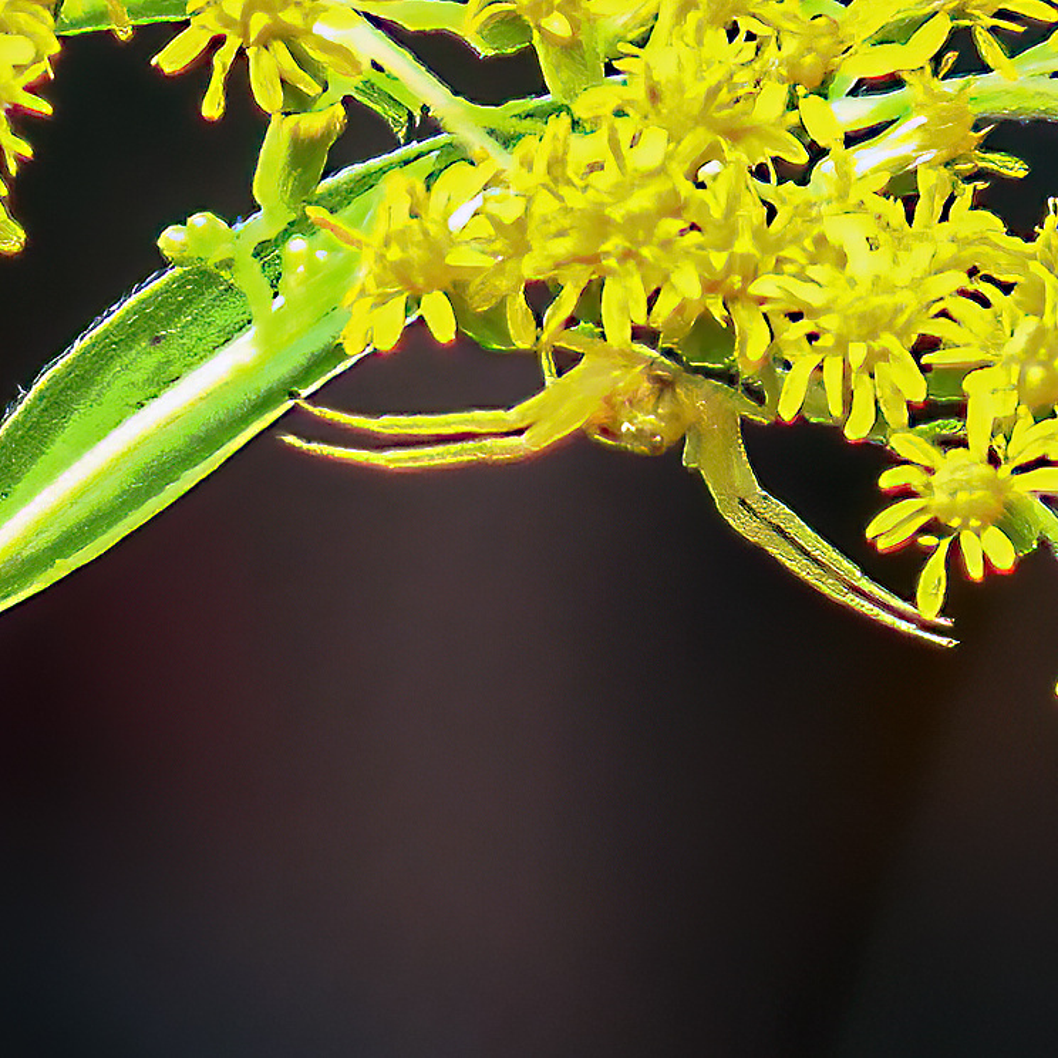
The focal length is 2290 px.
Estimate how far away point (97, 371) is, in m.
0.08
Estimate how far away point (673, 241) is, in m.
0.07
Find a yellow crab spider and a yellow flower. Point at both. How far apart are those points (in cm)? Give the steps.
Yellow crab spider: at (637, 427), depth ~ 7.1 cm
Yellow flower: at (275, 4), depth ~ 6.8 cm
Offset across the image ~ 1.7 cm
Depth offset = 7.1 - 6.8 = 0.3 cm
Total distance = sqrt(offset across the image**2 + depth offset**2) = sqrt(1.7**2 + 0.3**2) = 1.7 cm
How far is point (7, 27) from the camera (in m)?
0.07
